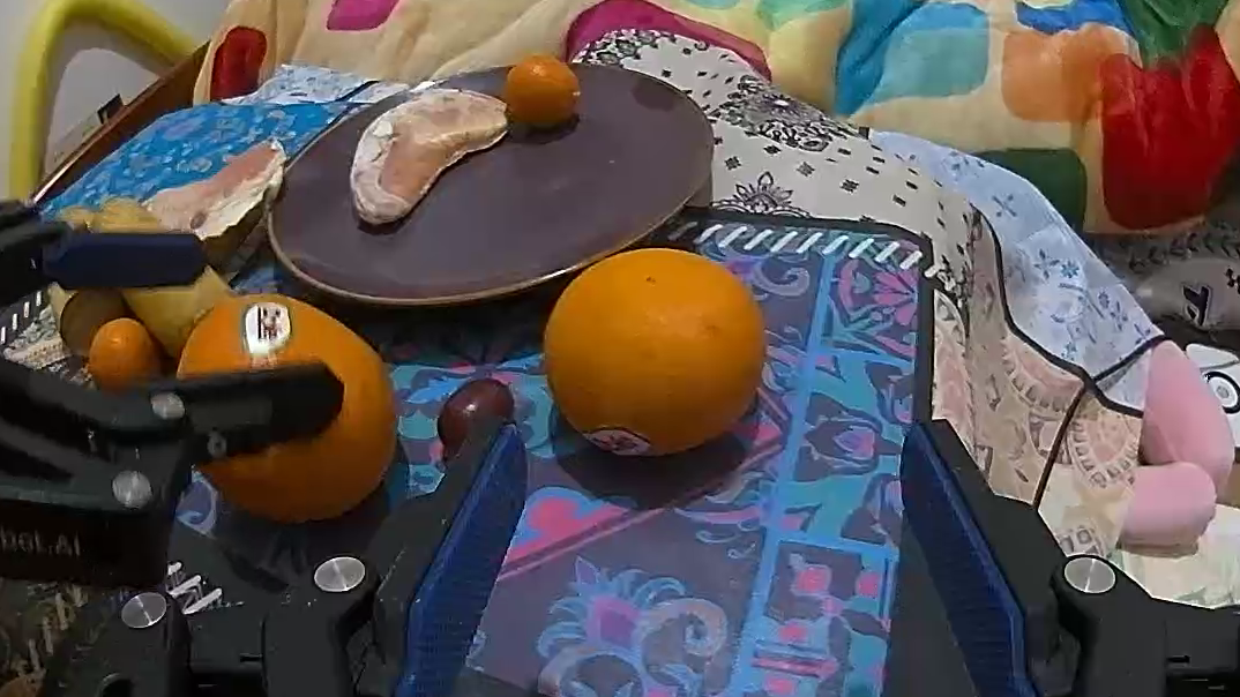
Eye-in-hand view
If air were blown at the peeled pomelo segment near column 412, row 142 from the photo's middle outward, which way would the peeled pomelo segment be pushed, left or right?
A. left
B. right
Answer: A.
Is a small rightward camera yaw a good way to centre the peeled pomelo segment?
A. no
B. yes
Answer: A.
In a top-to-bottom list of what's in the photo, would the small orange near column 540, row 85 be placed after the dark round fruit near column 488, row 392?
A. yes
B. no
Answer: B.
